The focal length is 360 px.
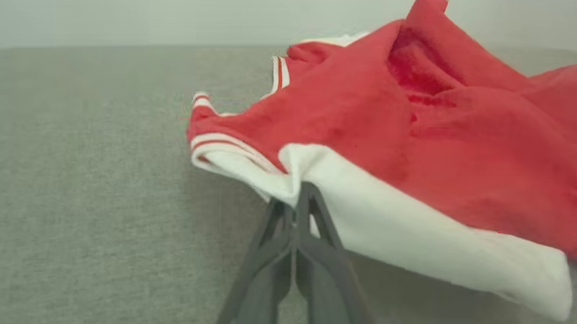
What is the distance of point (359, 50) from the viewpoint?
11.10 inches

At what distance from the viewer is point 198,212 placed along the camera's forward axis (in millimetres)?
184

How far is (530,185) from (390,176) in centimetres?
9.6

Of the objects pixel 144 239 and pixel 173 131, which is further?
pixel 173 131

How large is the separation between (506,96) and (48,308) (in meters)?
0.30

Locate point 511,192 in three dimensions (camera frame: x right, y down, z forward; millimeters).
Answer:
(135, 18, 210)

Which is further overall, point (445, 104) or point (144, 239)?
point (445, 104)

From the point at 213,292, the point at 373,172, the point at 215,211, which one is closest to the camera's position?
the point at 213,292

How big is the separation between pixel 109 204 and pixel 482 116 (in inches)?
9.69

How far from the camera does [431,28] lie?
0.979ft

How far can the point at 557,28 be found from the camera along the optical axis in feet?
2.40

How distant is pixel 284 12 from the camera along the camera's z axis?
1.826 feet

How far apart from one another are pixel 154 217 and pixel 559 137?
271 millimetres

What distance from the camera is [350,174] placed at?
0.411 feet

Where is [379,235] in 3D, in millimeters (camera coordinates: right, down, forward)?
(33, 27, 127)

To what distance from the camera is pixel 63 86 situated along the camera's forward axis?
0.27 metres

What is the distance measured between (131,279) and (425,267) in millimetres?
125

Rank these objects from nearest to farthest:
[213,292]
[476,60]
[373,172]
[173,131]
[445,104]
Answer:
1. [213,292]
2. [373,172]
3. [173,131]
4. [445,104]
5. [476,60]

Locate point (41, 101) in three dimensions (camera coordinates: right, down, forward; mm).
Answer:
(-177, -43, 250)

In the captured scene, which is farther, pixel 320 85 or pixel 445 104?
pixel 445 104

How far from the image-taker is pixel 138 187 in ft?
0.63

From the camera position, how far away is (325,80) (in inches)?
9.86

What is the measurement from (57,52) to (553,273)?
400 mm
